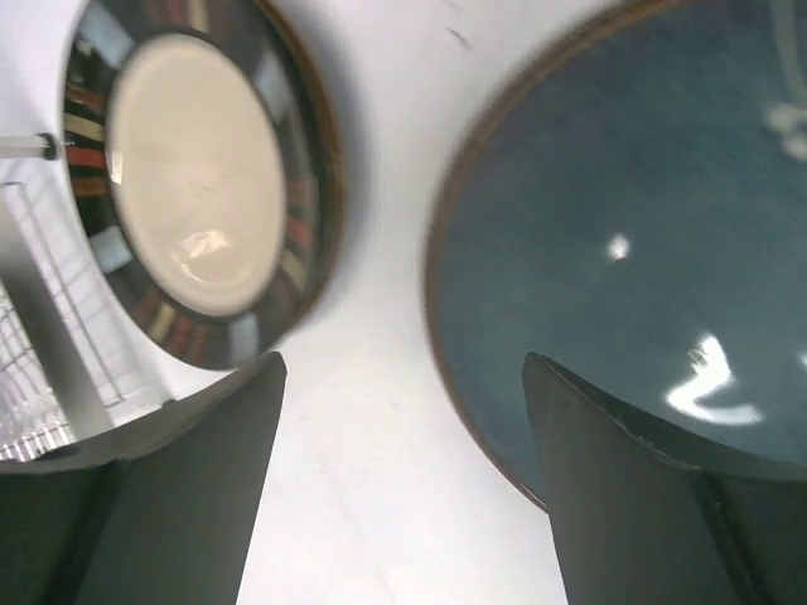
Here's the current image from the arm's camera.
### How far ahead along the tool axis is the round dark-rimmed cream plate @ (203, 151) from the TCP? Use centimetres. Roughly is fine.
17 centimetres

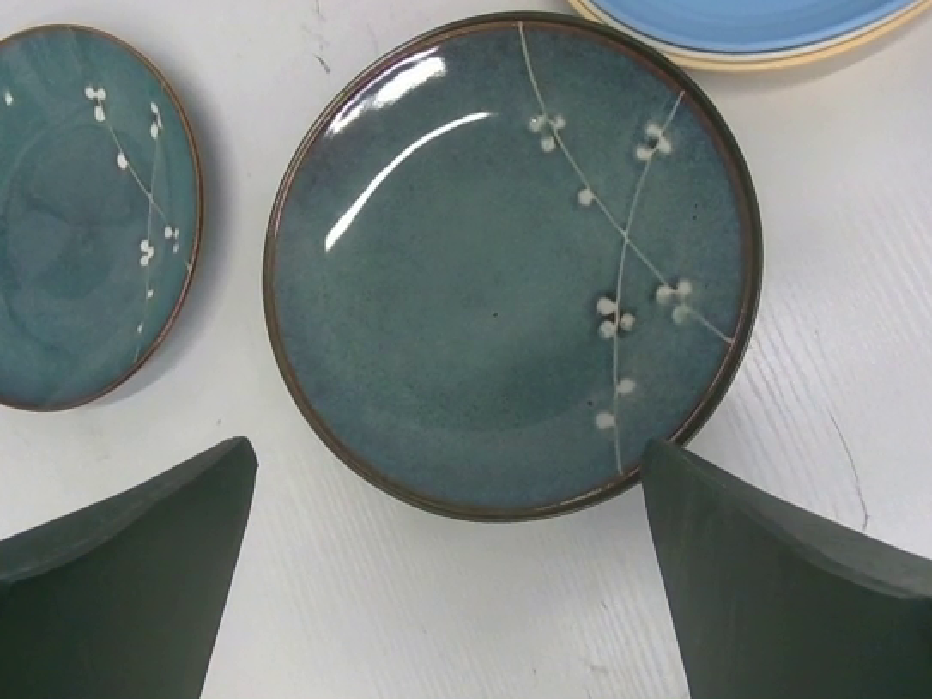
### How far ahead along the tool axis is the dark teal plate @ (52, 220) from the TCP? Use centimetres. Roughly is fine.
24 centimetres

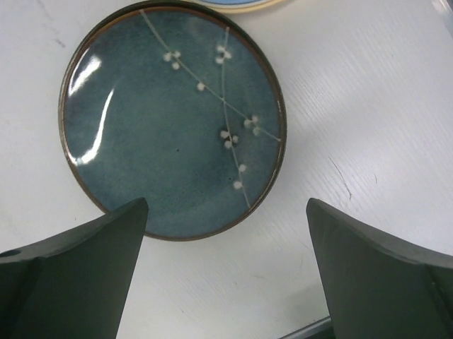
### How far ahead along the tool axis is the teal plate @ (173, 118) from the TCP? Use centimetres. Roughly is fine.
13 centimetres

